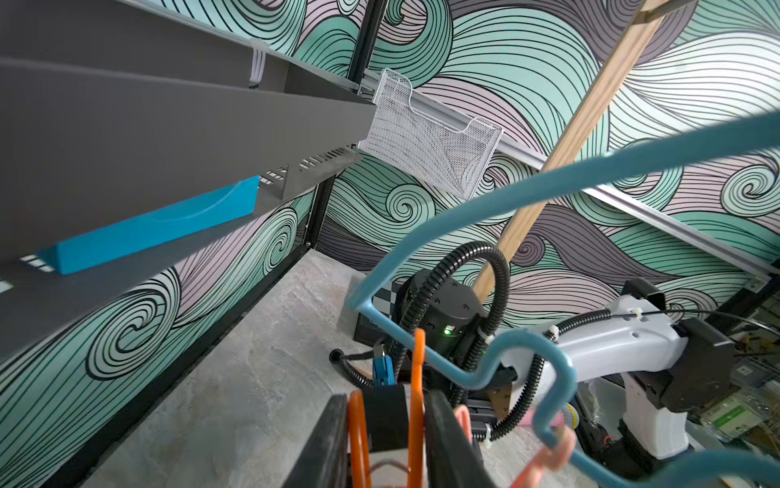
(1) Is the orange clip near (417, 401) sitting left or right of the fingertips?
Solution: right
